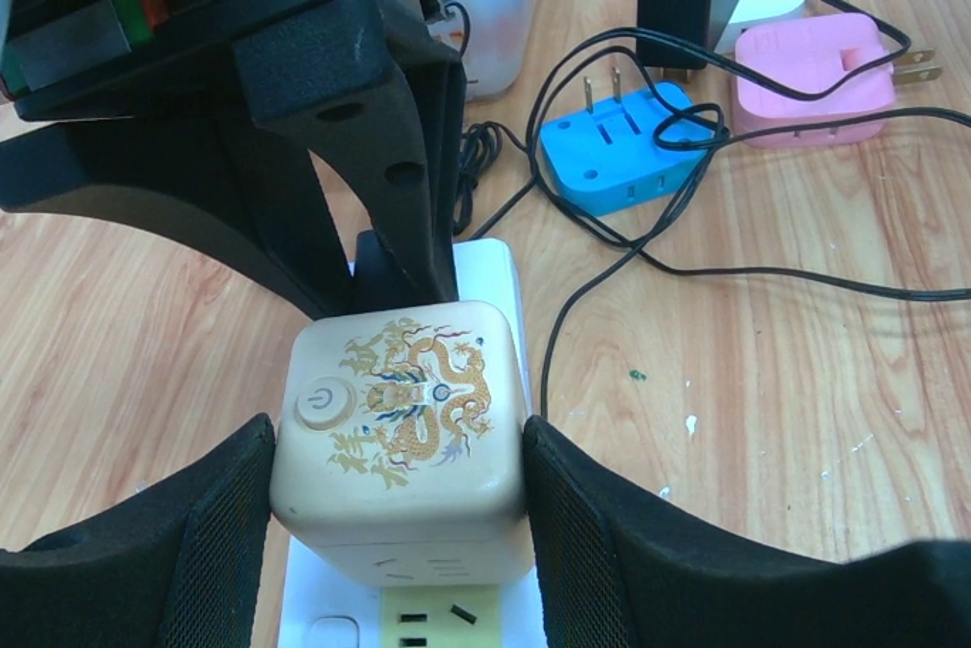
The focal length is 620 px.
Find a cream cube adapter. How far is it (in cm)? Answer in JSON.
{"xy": [403, 412], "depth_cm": 13.6}
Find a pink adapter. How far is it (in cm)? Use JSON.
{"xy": [805, 50], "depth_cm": 26.1}
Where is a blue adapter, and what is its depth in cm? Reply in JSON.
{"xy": [612, 171], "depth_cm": 25.8}
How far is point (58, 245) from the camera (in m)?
0.38
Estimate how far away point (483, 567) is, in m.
0.15
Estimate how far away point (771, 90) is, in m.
0.25
